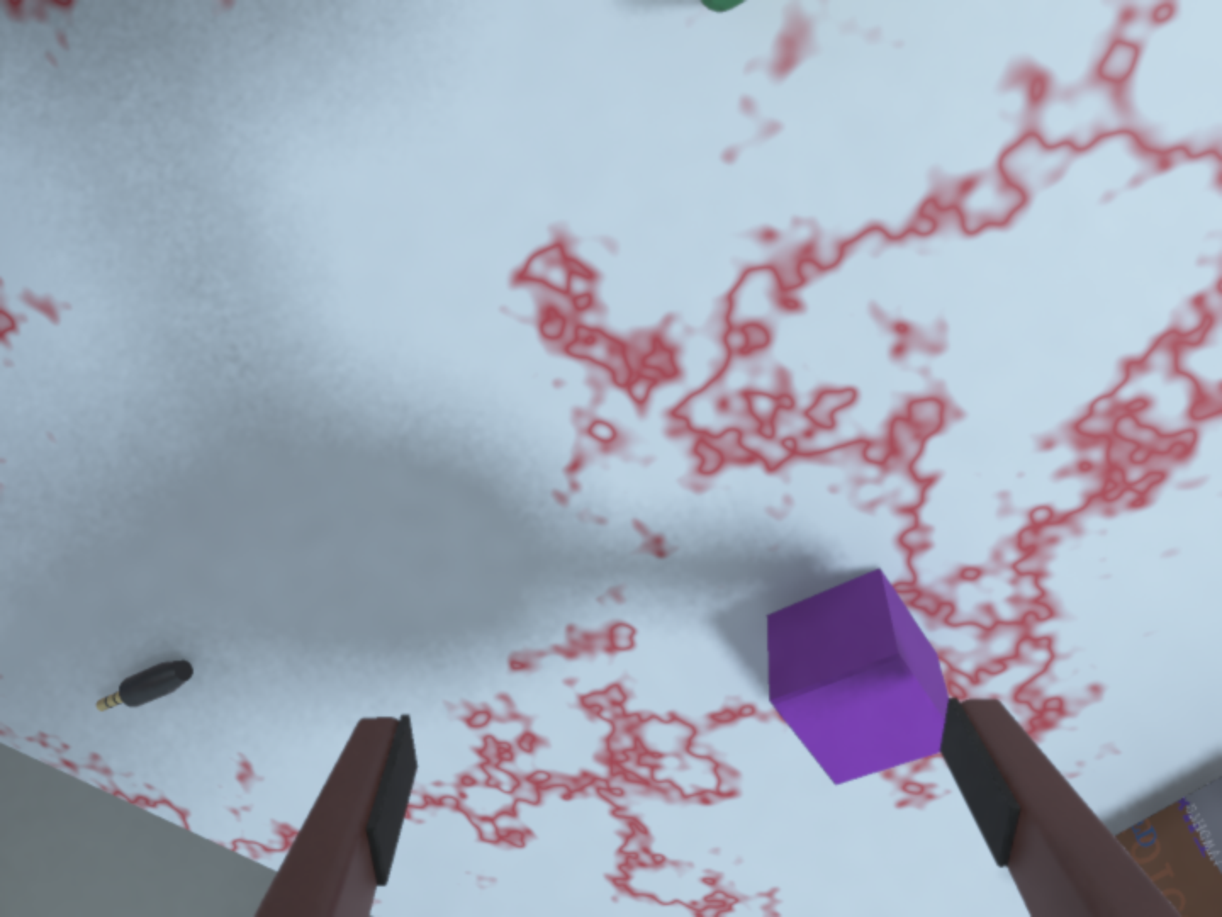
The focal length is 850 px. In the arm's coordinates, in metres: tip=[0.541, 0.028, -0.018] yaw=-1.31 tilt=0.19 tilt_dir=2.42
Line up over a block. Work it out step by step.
Block: at (856, 678)
Where the gripper would land: (696, 544)
Error right in the picture: about 0.033 m
Error up in the picture: about -0.010 m
Picture right, in the arm's axes = (cos(yaw), sin(yaw)) = (cos(-1.31), sin(-1.31)) = (0.258, -0.966)
Picture up, in the arm's axes = (-sin(yaw), cos(yaw)) = (0.966, 0.258)
Move = error right * picture right + error up * picture up = 0.033 * (0.258, -0.966) + (-0.010) * (0.966, 0.258) = (-0.001, -0.034) m
Goal = tip + move = (0.541, 0.028) + (-0.001, -0.034) = (0.540, -0.006) m
Length of the move = sqrt((-0.001)^2 + (-0.034)^2) = 0.034 m
Already lined up (within 0.02 m)? 0.034 >= 0.02, so no
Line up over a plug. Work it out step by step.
Plug: at (148, 685)
Where the gripper would land: (696, 544)
Error right in the picture: about -0.143 m
Error up in the picture: about -0.050 m
Picture right, in the arm's axes = (cos(yaw), sin(yaw)) = (cos(-1.31), sin(-1.31)) = (0.258, -0.966)
Picture up, in the arm's axes = (-sin(yaw), cos(yaw)) = (0.966, 0.258)
Move = error right * picture right + error up * picture up = -0.143 * (0.258, -0.966) + (-0.050) * (0.966, 0.258) = (-0.085, 0.125) m
Goal = tip + move = (0.541, 0.028) + (-0.085, 0.125) = (0.456, 0.153) m
Length of the move = sqrt((-0.085)^2 + 0.125^2) = 0.151 m
Already lined up (within 0.02 m)? 0.151 >= 0.02, so no
